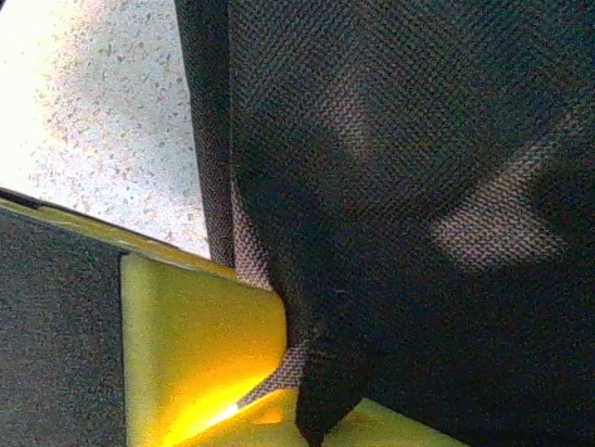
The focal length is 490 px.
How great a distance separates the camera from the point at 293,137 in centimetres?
12.7

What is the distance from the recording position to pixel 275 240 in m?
0.129

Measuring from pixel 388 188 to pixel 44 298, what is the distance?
3.06 inches

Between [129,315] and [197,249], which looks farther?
[197,249]

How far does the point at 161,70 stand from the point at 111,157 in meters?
0.050

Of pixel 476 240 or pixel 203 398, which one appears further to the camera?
pixel 476 240

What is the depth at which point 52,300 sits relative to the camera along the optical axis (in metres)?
0.073

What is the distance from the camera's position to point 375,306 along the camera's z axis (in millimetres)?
123

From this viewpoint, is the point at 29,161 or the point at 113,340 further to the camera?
the point at 29,161

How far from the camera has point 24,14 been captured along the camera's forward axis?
286 millimetres

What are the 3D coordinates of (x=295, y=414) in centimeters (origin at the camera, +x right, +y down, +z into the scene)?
(0.0, 3.1, 7.8)

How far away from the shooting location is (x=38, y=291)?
2.87 inches

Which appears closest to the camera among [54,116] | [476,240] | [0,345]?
[0,345]

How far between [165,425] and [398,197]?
0.072m

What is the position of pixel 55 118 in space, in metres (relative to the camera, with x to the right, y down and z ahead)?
(-0.131, -0.057, 0.270)

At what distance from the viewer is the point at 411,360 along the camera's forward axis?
122mm

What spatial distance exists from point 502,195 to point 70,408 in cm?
9.5

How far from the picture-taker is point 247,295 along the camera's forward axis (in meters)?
0.102

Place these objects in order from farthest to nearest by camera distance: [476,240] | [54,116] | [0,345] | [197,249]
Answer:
[54,116] > [197,249] > [476,240] > [0,345]

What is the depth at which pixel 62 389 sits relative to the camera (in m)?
0.074

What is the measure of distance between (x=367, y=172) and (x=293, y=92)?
2.8 cm

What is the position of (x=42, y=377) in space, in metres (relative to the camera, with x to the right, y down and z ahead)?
(-0.038, 0.023, 0.073)

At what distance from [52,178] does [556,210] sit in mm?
249
